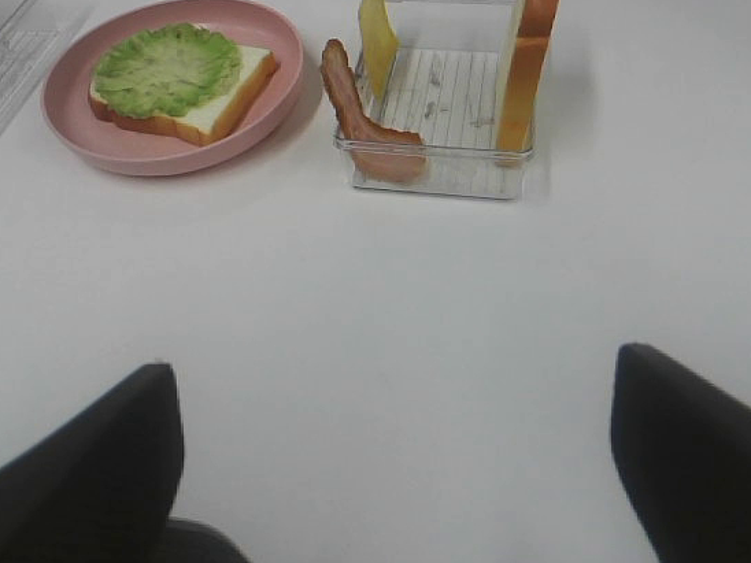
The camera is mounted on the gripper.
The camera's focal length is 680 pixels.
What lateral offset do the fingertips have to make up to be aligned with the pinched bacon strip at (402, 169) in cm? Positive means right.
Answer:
+1.9
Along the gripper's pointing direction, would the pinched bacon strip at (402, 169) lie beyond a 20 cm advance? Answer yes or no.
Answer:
yes
